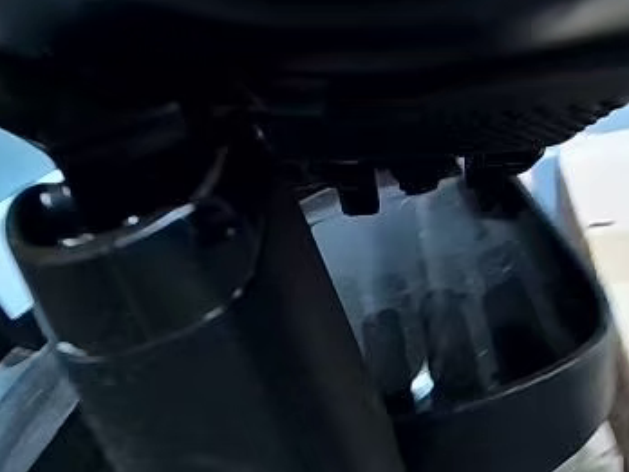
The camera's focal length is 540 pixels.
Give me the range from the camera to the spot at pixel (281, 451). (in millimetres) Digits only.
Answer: 64
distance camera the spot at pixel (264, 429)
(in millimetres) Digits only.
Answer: 63
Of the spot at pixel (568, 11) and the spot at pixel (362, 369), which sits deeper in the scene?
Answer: spot at pixel (362, 369)
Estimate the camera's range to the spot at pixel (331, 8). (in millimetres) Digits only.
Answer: 47
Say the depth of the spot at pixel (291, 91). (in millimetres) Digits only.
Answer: 55
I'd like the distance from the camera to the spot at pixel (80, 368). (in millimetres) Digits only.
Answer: 60
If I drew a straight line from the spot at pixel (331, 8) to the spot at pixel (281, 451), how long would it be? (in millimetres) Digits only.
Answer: 49
